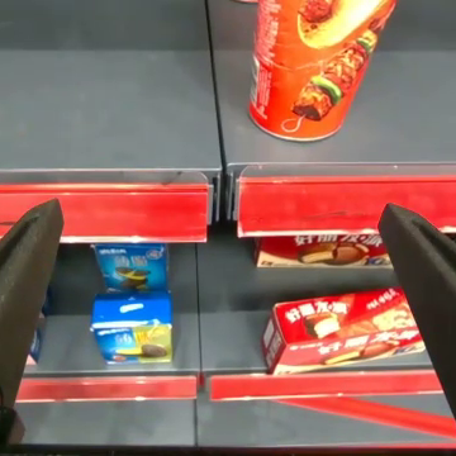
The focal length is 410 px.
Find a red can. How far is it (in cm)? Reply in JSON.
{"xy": [316, 33], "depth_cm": 22.6}
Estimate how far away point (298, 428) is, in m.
0.849
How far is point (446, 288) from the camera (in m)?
0.091
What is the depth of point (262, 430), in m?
0.845
